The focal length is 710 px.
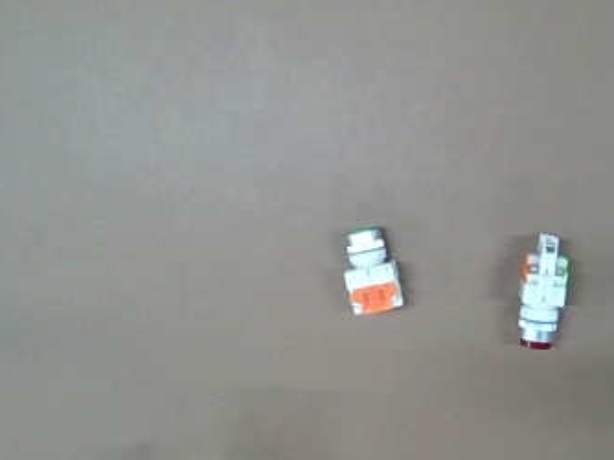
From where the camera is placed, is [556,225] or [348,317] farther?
[348,317]

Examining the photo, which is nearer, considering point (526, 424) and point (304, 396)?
point (526, 424)

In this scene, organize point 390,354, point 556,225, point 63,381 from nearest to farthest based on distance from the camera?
point 556,225
point 390,354
point 63,381

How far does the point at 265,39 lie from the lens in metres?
0.556

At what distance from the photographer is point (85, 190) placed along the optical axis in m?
0.594

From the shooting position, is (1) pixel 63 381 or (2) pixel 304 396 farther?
(1) pixel 63 381

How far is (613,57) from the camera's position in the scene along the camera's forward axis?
0.501 meters

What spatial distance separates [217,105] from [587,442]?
387mm

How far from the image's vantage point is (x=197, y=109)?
571 mm

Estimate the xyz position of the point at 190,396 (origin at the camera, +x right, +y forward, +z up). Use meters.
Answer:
(-0.092, 0.589, -0.134)

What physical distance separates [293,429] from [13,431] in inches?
9.17

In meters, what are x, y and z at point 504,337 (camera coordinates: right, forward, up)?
(0.152, 0.532, -0.083)

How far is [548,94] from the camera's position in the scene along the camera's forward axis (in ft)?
1.684

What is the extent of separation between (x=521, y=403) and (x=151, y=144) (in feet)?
1.151

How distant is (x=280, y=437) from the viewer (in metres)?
0.576

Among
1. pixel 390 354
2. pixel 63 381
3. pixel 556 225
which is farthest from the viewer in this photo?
pixel 63 381

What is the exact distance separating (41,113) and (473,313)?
37.2 centimetres

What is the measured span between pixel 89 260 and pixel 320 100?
224 mm

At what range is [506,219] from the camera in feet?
1.725

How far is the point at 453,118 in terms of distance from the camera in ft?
1.737

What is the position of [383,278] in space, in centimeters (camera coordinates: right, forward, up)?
(5.7, 52.2, -3.6)

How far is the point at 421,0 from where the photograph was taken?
0.529m

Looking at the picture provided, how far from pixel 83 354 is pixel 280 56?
0.936 ft
